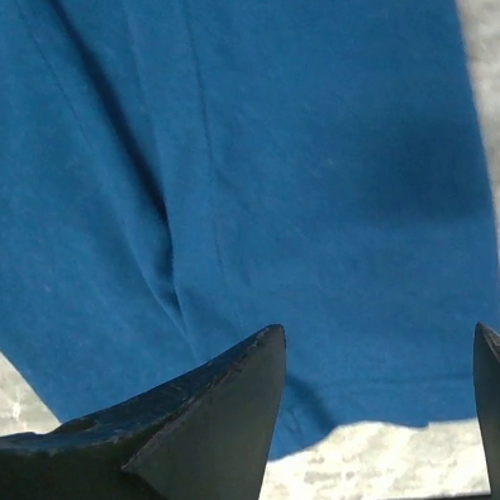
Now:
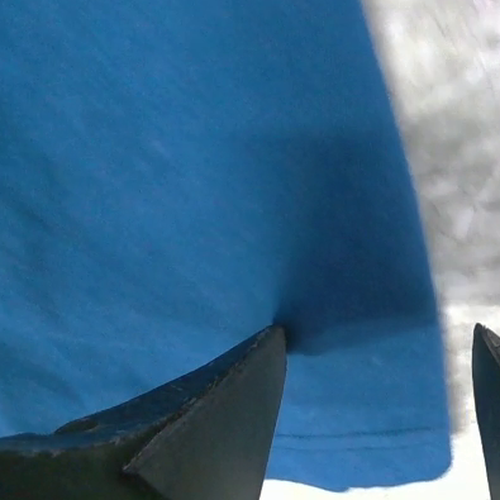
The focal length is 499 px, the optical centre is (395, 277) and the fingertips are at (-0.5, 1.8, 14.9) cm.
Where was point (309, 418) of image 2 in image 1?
[398, 364]
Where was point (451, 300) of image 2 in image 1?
out of view
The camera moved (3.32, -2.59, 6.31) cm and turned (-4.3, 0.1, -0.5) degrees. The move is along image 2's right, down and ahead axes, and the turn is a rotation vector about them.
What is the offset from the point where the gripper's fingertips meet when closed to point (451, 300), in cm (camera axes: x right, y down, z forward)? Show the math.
Same point in image 1: out of view, so can't triangulate
Depth by eye ~ 16.2 cm
Right of the camera = (x - centre x) * depth / focal length = (451 - 395) * 16.2 / 499 = 1.8 cm
Down from the camera = (y - centre y) * depth / focal length = (300 - 277) * 16.2 / 499 = 0.7 cm
From the fingertips = (right, down, depth) - fingertips = (1.8, 0.7, 16.2) - (-0.5, 1.8, 14.9) = (2.3, -1.1, 1.3) cm
If I closed now, would that point be between the fingertips? no
